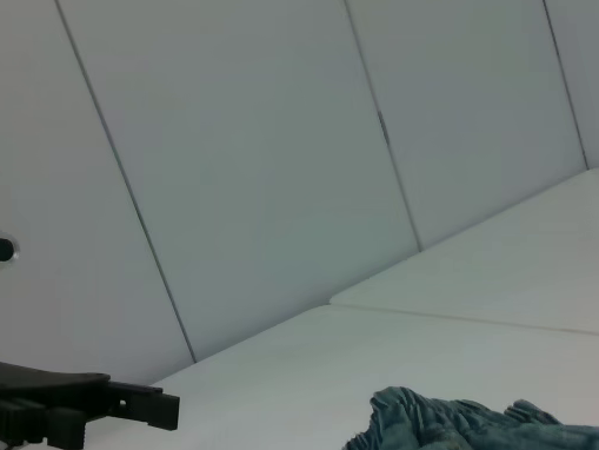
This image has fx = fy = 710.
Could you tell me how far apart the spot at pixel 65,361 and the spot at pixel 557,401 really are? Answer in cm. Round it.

57 cm.

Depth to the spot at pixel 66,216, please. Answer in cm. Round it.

84 cm.

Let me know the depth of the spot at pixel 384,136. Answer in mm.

1050 mm.

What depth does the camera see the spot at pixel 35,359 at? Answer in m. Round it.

0.83 m.

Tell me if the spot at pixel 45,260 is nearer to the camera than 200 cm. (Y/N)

Y.

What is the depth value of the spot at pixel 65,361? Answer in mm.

846 mm.

